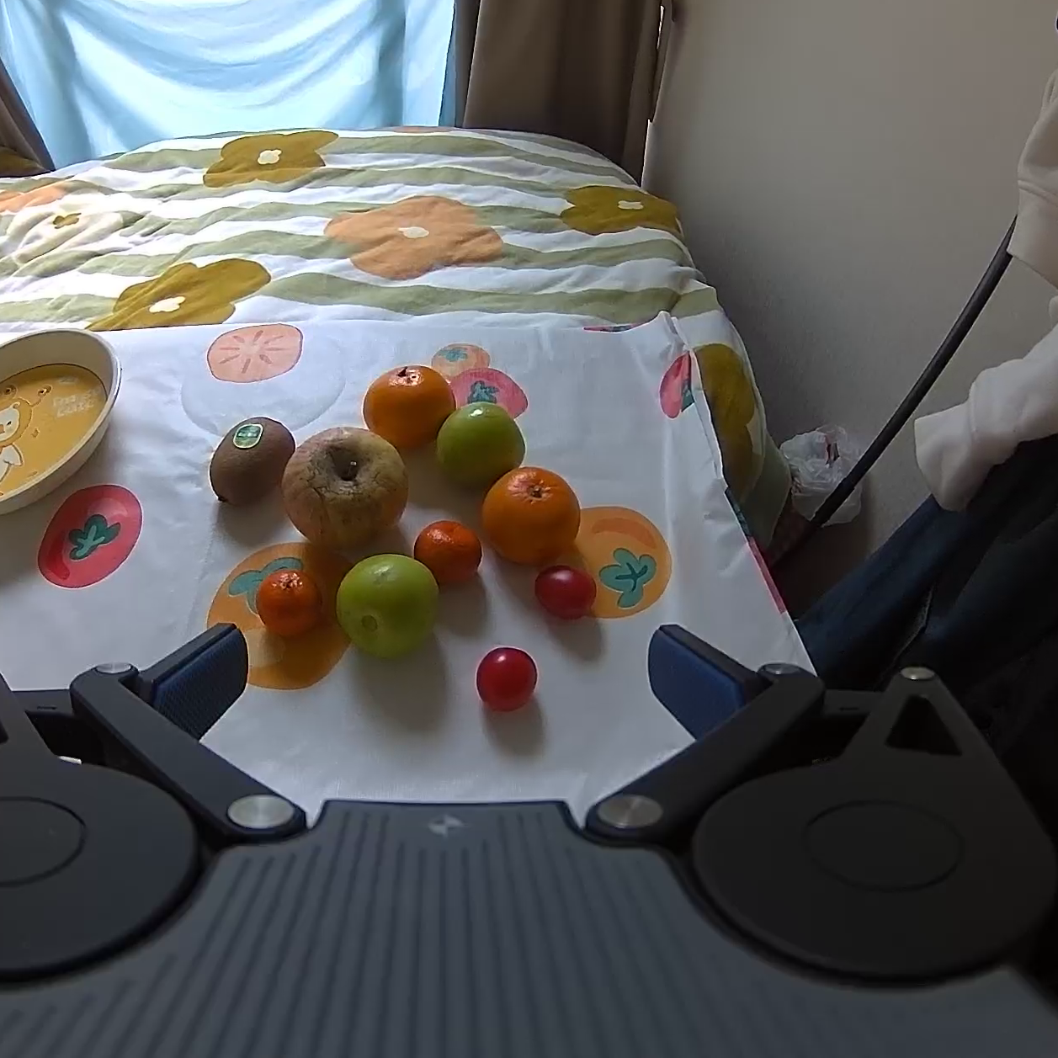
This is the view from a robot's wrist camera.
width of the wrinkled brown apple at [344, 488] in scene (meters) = 0.073
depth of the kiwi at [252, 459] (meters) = 0.385
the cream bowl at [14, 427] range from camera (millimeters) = 428
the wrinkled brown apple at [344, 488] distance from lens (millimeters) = 345
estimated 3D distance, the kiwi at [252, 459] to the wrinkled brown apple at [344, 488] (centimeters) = 8.0
